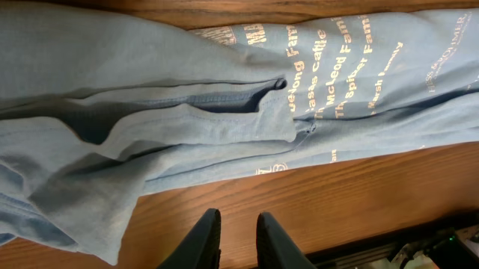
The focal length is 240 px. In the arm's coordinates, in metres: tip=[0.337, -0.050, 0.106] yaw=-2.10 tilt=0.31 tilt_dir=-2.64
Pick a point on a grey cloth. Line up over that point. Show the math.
Grey cloth: at (152, 107)
Where the gripper would land: (202, 104)
Gap right in the image ≈ -0.035 m
Gap up in the image ≈ 0.002 m
Image right, in the arm's axes = (cos(yaw), sin(yaw)) = (cos(-2.10), sin(-2.10)) = (-0.505, -0.863)
Image up, in the arm's axes = (-sin(yaw), cos(yaw)) = (0.863, -0.505)
Move = gap right × image right + gap up × image up = -0.035 × (-0.505, -0.863) + 0.002 × (0.863, -0.505) = (0.019, 0.029) m
Target = tip + move = (0.337, -0.050) + (0.019, 0.029) = (0.356, -0.021) m
Distance to move = √(0.019² + 0.029²) = 0.035 m
Lined up before the move (within 0.02 m)? 0.035 ≥ 0.02, so no
